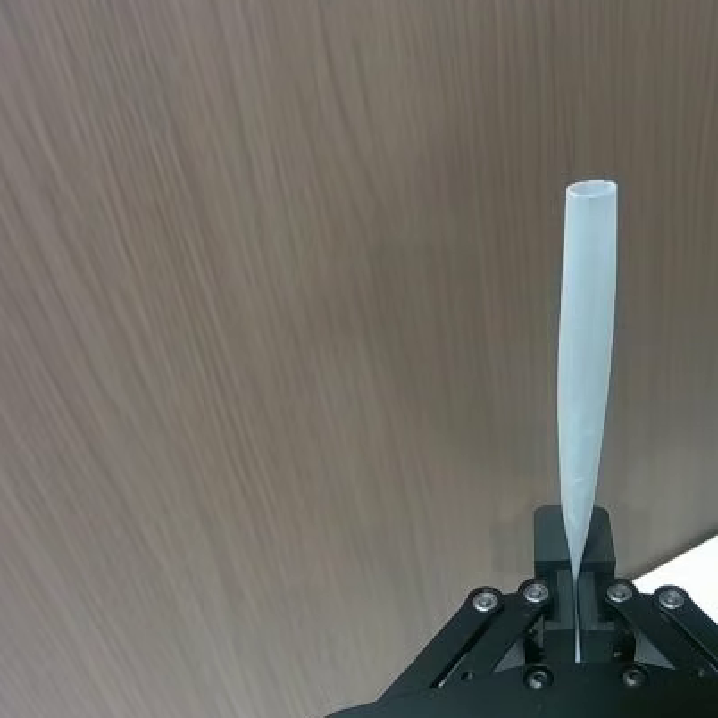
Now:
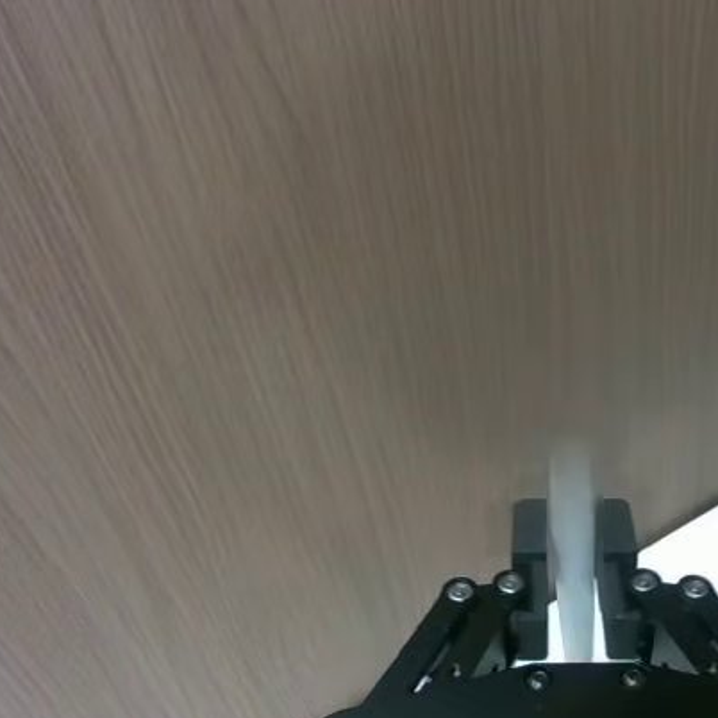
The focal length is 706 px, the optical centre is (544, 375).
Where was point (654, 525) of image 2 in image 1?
[659, 550]
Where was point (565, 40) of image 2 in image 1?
[597, 131]
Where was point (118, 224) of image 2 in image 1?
[235, 277]
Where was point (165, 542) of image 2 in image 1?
[243, 542]
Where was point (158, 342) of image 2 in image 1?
[255, 373]
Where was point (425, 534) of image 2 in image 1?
[458, 548]
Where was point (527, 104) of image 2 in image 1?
[564, 182]
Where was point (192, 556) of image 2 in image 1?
[263, 556]
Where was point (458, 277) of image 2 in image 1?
[498, 325]
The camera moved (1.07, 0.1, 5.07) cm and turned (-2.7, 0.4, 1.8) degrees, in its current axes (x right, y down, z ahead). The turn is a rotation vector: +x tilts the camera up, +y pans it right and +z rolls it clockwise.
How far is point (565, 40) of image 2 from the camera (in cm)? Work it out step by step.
Same point in image 1: (597, 131)
Lens distortion: small
With the camera's turn undone = (597, 131) rotated by (2.7, -0.4, -1.8) degrees = (585, 92)
Shift in y = 92 - 40 = 52 px
Pixels from centre = 92 - 375 = -283 px
Depth = (focal length × move down - pixels from centre × move ahead) / shift = (706 × 0.1 - (-283) × 5.07) / 52 = (70.6 - (-1434.81)) / 52 = 1505.41 / 52 = 29.0 cm
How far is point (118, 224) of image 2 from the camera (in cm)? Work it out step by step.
Same point in image 1: (235, 277)
Lens distortion: small
With the camera's turn undone = (235, 277) rotated by (2.7, -0.4, -1.8) degrees = (223, 252)
Shift in x = 223 - 118 = 105 px
Pixels from centre = 223 - 544 = -321 px
Depth = (focal length × move right - pixels from centre × move ahead) / shift = (706 × 1.07 - (-321) × 5.07) / 105 = (755.42 - (-1627.47)) / 105 = 2382.89 / 105 = 22.7 cm
